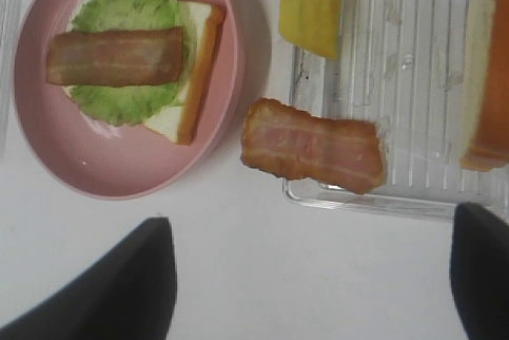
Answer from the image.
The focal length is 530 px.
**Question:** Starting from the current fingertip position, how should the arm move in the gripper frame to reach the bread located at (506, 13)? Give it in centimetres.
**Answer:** right: 8.4 centimeters / up: 3.3 centimeters / forward: 11.1 centimeters

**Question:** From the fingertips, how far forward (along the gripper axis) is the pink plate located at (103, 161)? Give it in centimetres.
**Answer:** about 27.9 centimeters

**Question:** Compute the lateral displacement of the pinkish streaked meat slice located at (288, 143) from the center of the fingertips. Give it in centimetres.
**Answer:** left: 0.6 centimeters

